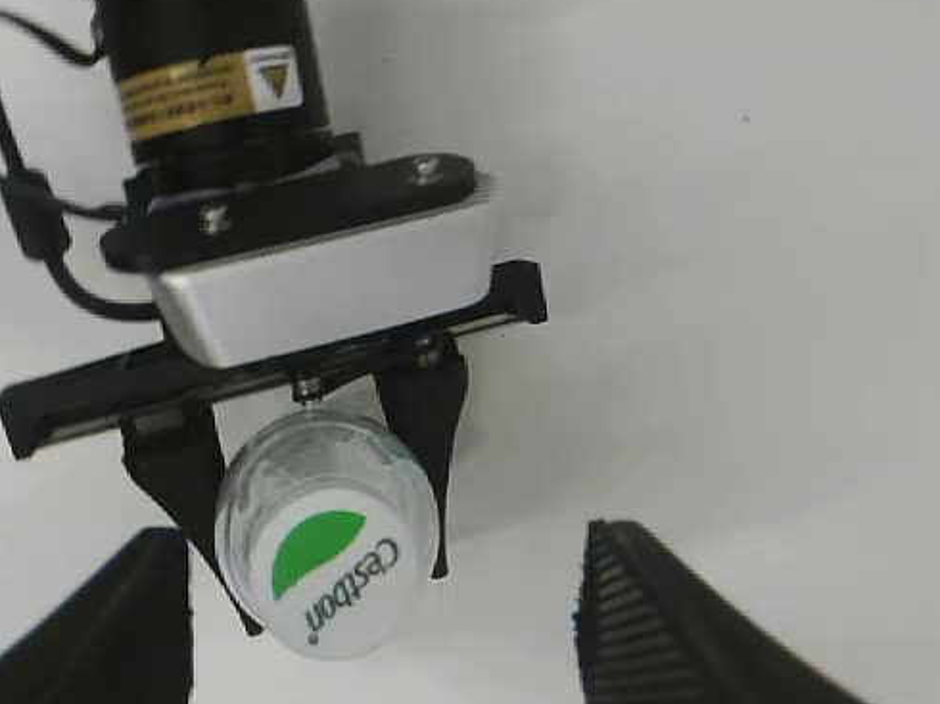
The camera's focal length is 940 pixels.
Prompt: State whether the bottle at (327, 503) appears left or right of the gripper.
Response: left

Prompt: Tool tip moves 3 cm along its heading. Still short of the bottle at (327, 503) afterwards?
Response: yes

